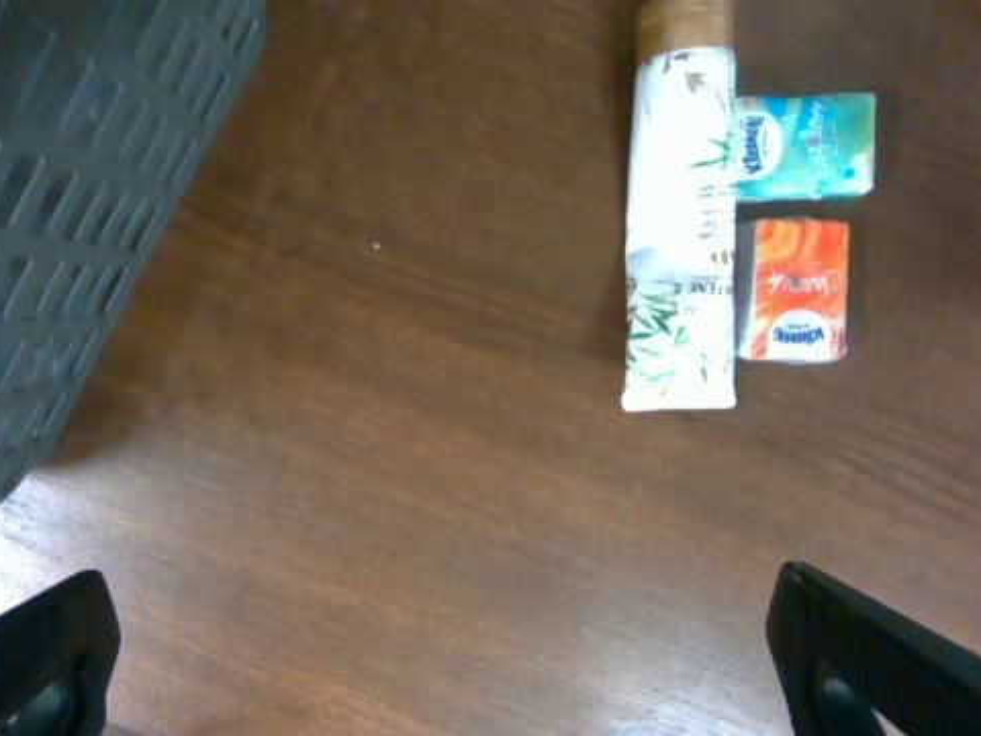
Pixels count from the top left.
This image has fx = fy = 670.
Looking at the wrist camera feed, what's the up/down separation between the dark grey lattice basket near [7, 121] and the gripper's pointing line in cm? Answer: up by 5.2cm
How far into the scene is the dark grey lattice basket, counting from the camera in cm? Answer: 19.9cm
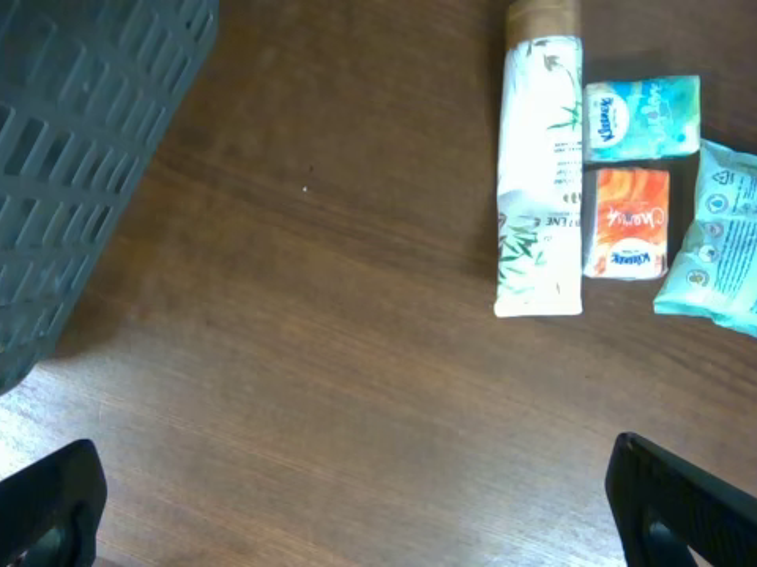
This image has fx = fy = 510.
Looking at the wrist camera feed, what's the up/down separation between the dark grey slatted plastic basket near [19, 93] and the gripper's pointing line in cm? Answer: up by 5.2cm
How far into the scene is the dark grey slatted plastic basket, counting from the camera in cm? Answer: 19.8cm
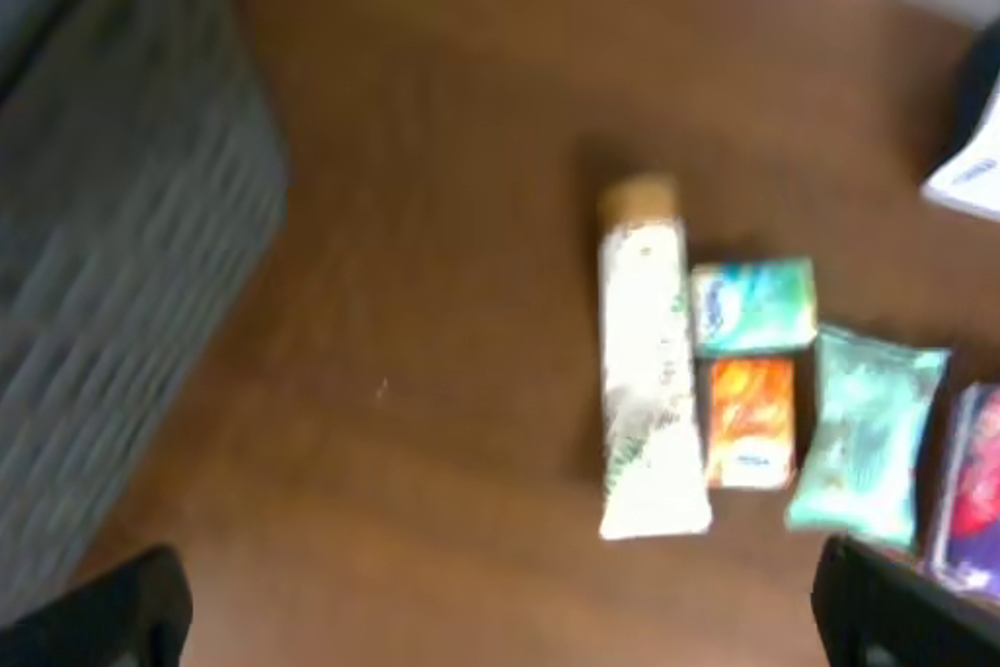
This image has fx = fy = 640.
Looking at the wrist camera feed, what's the up/down separation between the dark grey slatted plastic basket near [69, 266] and the gripper's pointing line in cm? Answer: up by 0.3cm
How far into the scene is the dark grey slatted plastic basket, counting from the camera in cm? Answer: 21.7cm
